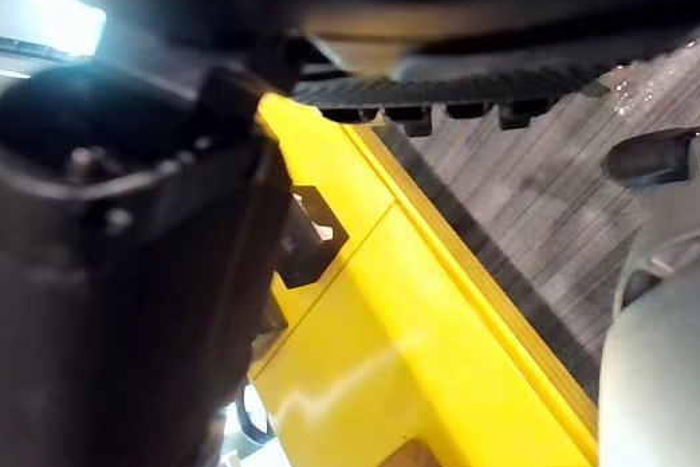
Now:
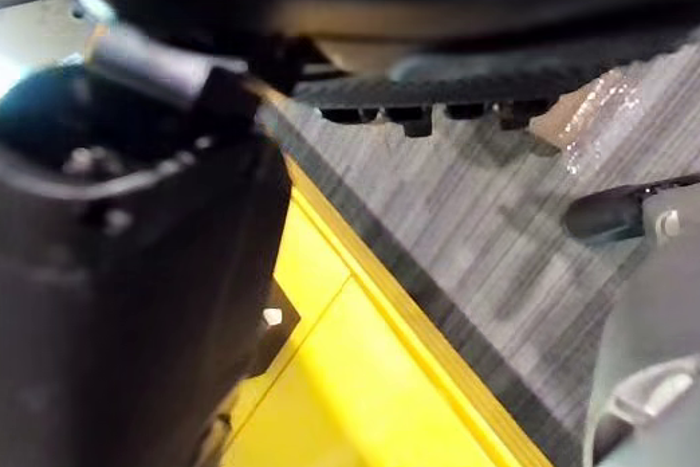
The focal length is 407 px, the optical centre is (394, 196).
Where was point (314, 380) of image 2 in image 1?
[359, 292]
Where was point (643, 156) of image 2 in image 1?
[698, 98]
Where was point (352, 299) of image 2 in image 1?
[395, 223]
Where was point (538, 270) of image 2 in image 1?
[574, 209]
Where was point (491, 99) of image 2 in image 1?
on the gripper
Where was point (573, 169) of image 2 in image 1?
[621, 110]
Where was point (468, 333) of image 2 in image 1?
[501, 263]
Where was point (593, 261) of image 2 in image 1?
[631, 202]
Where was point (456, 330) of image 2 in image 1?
[490, 260]
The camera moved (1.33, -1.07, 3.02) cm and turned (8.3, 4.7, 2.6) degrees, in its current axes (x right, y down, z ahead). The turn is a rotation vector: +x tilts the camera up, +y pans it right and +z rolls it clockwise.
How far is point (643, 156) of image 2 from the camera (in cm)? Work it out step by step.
Match in image 1: (698, 98)
Lens distortion: small
With the camera's turn undone = (698, 98) rotated by (-8.3, -4.7, -2.6) degrees = (639, 150)
Disparity in y = 150 - 156 = -6 px, too small to triangulate
Depth: about 53.5 cm
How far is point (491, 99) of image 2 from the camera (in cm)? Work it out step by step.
Match in image 1: it moves with the camera, so can't triangulate
Depth: about 7.5 cm
